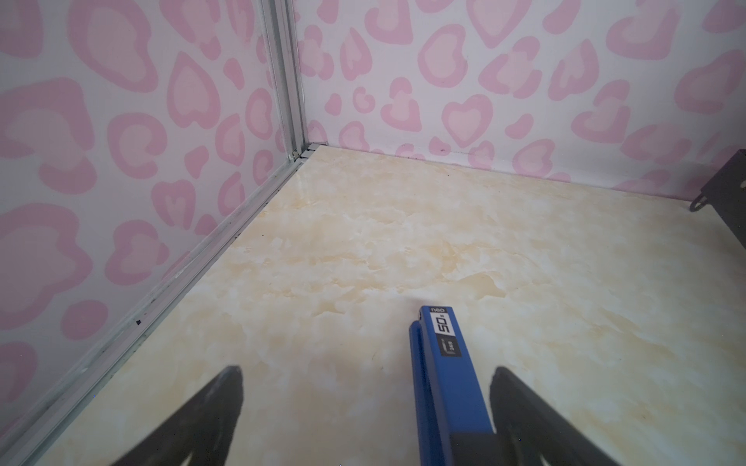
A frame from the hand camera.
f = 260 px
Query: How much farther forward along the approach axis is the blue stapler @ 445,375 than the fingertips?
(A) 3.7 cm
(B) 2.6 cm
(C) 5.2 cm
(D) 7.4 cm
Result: (A)
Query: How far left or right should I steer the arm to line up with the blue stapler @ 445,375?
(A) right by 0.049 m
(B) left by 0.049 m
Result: (A)
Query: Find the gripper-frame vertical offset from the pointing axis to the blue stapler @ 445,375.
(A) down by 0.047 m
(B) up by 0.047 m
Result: (A)
